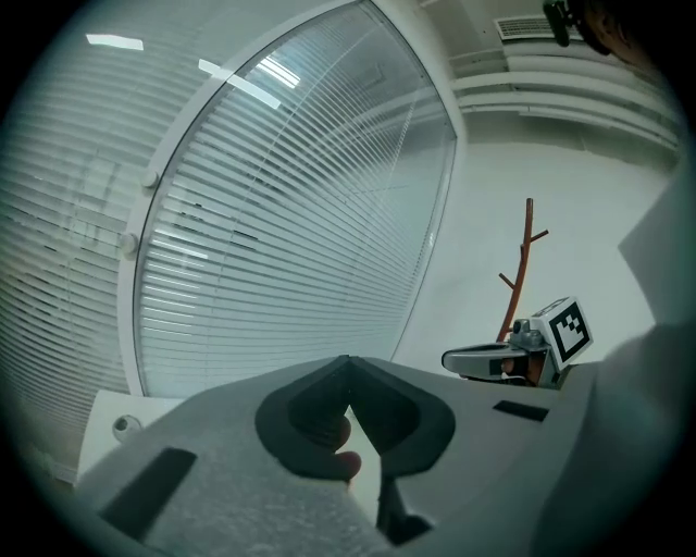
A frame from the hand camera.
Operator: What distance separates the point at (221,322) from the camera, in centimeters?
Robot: Roughly 28.8 cm from the viewpoint.
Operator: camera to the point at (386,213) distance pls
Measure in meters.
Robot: Estimated at 0.578 m.
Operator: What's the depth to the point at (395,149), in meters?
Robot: Estimated at 0.519 m.
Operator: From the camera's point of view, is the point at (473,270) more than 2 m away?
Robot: Nope.
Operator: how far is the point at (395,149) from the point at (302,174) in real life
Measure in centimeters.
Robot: Best guess: 42.1 cm.
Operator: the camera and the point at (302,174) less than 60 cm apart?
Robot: Yep.
